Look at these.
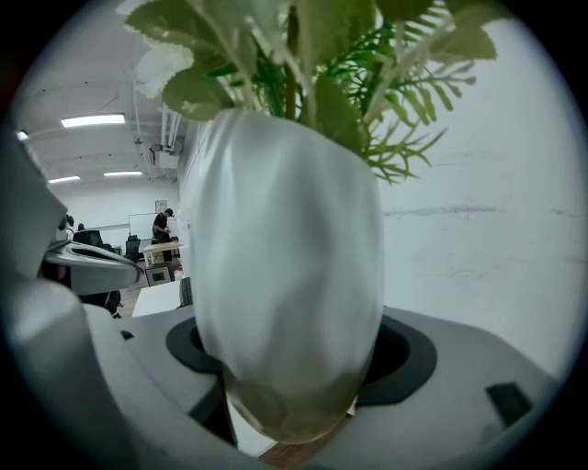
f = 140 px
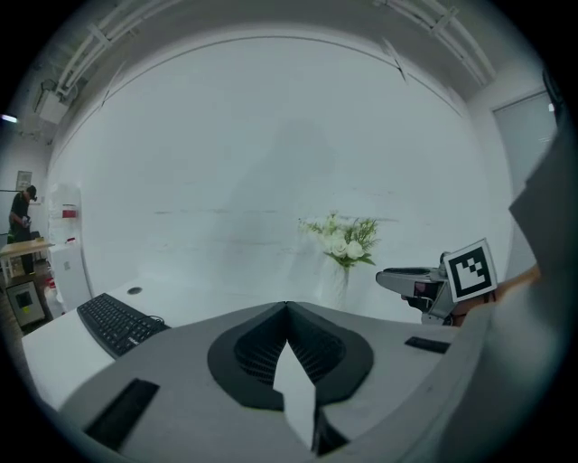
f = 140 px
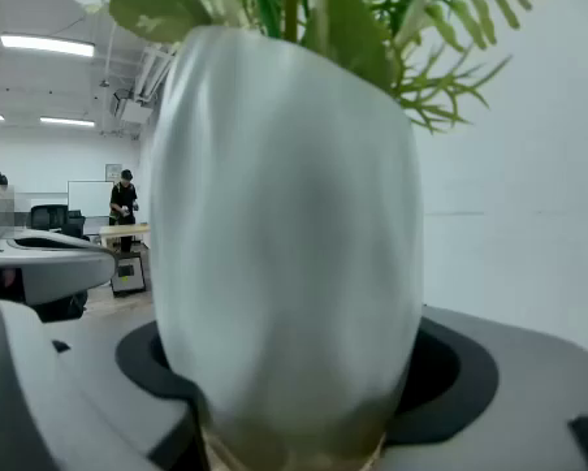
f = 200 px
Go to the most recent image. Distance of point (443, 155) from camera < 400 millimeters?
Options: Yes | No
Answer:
No
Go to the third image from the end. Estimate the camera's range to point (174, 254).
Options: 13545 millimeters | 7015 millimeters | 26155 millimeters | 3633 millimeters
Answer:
3633 millimeters
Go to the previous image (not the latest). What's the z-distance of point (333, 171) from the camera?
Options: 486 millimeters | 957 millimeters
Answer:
486 millimeters
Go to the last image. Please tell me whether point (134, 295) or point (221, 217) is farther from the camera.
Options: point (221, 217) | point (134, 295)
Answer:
point (134, 295)
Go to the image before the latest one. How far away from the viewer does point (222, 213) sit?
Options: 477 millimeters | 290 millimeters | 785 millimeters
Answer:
477 millimeters
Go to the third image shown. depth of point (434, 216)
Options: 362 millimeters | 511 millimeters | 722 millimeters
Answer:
722 millimeters
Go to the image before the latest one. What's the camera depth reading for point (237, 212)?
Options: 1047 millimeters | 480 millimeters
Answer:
480 millimeters
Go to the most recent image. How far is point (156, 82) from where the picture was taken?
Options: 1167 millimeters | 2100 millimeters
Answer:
2100 millimeters
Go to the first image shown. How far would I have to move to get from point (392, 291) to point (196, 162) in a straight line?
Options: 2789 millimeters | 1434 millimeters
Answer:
2789 millimeters
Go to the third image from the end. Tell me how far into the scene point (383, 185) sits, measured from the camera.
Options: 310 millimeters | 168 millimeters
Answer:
310 millimeters
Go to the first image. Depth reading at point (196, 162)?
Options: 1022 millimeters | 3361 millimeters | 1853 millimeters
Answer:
1853 millimeters
